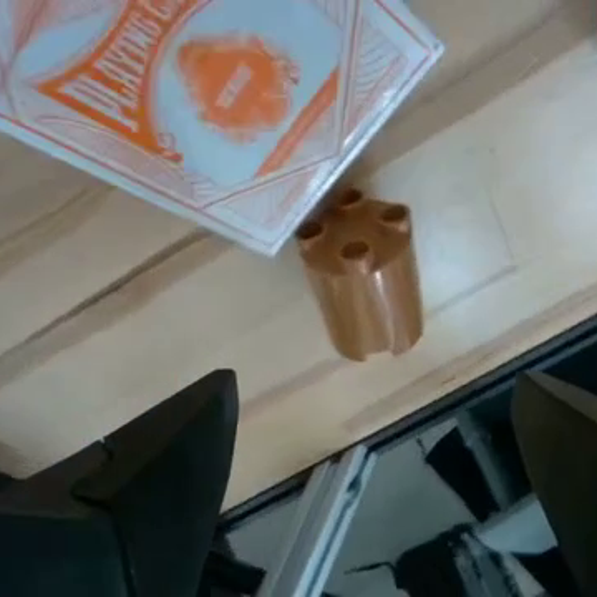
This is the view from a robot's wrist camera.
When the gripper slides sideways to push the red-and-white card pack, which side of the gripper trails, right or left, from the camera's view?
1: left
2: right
2
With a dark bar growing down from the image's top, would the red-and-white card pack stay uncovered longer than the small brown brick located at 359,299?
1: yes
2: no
2
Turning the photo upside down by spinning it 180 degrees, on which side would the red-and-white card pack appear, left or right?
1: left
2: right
2
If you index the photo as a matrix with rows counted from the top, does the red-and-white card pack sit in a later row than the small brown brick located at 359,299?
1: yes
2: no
2
